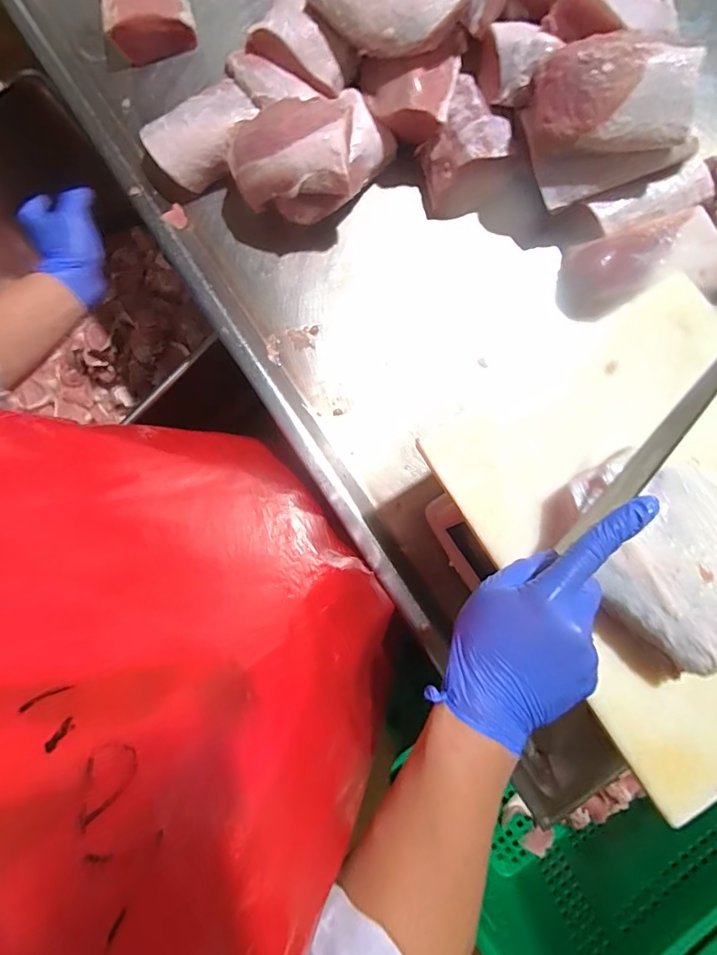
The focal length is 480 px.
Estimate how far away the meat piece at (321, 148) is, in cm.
63.2
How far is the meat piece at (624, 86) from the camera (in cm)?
53.9
